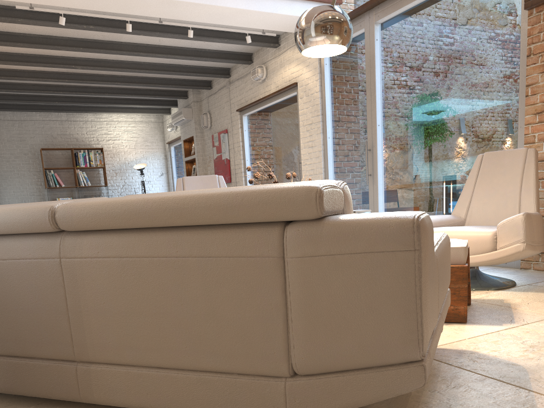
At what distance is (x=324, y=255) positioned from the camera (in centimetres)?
131

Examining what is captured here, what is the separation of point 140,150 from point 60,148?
6.21ft

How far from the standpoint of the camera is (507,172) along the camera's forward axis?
402 centimetres

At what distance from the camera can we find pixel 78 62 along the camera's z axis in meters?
8.28

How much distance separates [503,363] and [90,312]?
1.59m

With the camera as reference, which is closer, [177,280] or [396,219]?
[396,219]

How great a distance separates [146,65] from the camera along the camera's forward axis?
876cm

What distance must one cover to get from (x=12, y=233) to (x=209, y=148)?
8.90 m

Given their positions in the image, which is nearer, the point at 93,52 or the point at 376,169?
the point at 376,169

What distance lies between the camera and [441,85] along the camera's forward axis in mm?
5234

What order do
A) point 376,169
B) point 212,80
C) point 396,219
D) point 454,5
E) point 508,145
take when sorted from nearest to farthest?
point 396,219 → point 508,145 → point 454,5 → point 376,169 → point 212,80

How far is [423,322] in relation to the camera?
1249mm

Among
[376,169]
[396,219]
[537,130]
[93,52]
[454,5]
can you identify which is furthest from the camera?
[93,52]

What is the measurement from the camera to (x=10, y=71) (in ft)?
28.3

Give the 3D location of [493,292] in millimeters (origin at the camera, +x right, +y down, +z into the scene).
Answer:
(1510, 598, 3387)

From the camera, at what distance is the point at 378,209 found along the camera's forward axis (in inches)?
237

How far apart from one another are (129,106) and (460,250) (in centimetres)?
1063

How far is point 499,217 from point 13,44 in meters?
6.31

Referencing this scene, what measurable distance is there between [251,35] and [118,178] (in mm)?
6328

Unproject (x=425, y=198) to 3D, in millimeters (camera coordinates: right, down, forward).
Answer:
(1616, -47, 5432)

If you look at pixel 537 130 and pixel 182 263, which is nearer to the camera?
pixel 182 263

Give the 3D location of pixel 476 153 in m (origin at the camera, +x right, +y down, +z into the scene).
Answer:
(1.90, -0.45, 4.85)

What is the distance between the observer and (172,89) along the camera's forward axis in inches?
423
